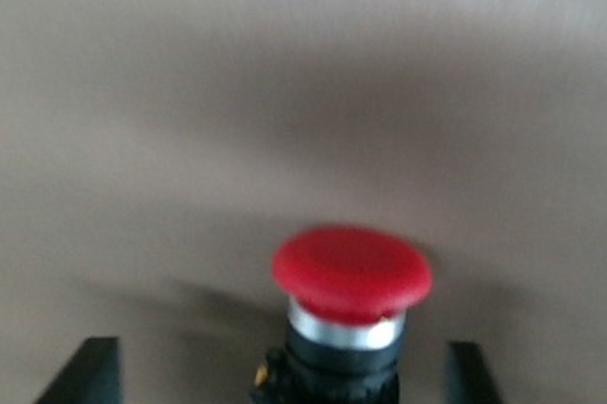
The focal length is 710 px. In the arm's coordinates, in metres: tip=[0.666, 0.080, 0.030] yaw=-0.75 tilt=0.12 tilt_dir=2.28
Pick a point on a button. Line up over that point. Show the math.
Button: at (348, 377)
Going straight down, the gripper lands at: (292, 357)
Gap right in the image ≈ 0.014 m
Gap up in the image ≈ -0.003 m
Image right, in the arm's axes = (cos(yaw), sin(yaw)) = (cos(-0.75), sin(-0.75)) = (0.732, -0.682)
Image up, in the arm's axes = (-sin(yaw), cos(yaw)) = (0.682, 0.732)
Move = gap right · image right + gap up · image up = 0.014 · (0.732, -0.682) + (-0.003) · (0.682, 0.732) = (0.008, -0.012) m
Target = tip + move = (0.666, 0.080) + (0.008, -0.012) = (0.674, 0.068) m
Distance to move = √(0.008² + (-0.012)²) = 0.014 m
Already lined up (within 0.02 m)? 0.014 < 0.02, so yes
